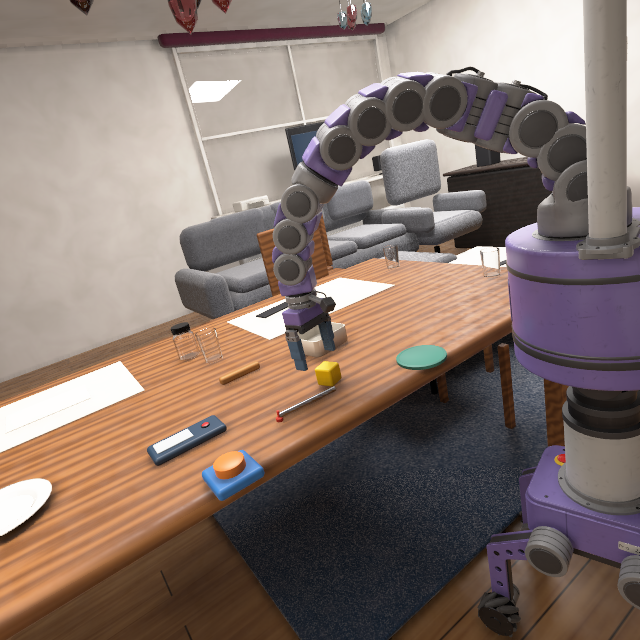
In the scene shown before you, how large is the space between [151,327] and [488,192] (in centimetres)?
377.4

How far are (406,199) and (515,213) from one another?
106.5cm

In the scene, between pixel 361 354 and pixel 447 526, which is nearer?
pixel 361 354

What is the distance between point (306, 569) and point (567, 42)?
5.025m

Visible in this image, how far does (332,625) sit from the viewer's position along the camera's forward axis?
4.159 feet

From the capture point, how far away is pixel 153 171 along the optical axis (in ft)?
15.070

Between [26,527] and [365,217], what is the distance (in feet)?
14.084

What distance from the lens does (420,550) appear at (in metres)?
1.437

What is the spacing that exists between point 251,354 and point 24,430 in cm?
63.4

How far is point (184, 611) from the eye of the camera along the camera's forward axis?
4.745 feet

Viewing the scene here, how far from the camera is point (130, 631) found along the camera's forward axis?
142.1 centimetres

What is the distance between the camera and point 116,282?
4.561m

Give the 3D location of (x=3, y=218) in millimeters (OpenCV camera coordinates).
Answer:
(-2785, -893, 3969)

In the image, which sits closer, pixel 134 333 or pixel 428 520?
pixel 428 520

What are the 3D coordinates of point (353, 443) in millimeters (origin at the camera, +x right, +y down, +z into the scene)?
(152, 561, 2048)

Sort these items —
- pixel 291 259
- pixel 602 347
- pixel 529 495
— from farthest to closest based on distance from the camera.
1. pixel 529 495
2. pixel 291 259
3. pixel 602 347

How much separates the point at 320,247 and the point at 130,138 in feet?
8.606

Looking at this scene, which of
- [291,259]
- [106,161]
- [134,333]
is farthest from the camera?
[134,333]

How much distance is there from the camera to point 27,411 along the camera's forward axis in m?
1.317

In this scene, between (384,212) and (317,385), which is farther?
(384,212)

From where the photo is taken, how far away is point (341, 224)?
178.75 inches

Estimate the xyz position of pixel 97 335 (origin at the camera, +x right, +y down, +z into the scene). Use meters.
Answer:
(-2.240, 0.156, 4.539)

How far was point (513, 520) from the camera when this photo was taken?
147.9cm
